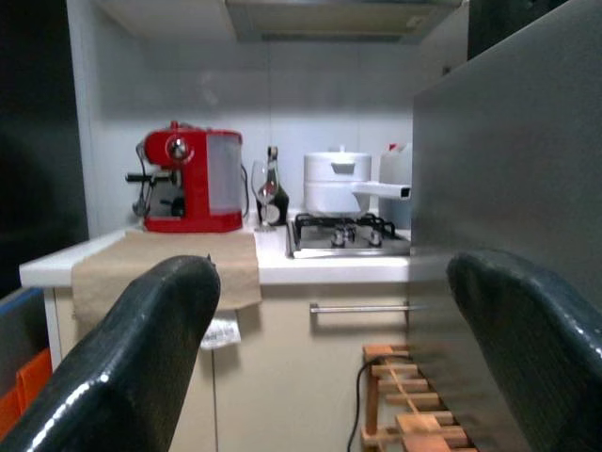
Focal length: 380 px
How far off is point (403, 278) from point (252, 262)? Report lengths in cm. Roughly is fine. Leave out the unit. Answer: 27
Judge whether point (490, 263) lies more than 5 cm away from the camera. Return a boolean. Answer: true
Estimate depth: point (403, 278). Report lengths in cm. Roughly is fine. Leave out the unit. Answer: 67
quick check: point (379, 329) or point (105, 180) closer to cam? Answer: point (379, 329)
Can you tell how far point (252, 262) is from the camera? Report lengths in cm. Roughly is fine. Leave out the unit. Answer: 67
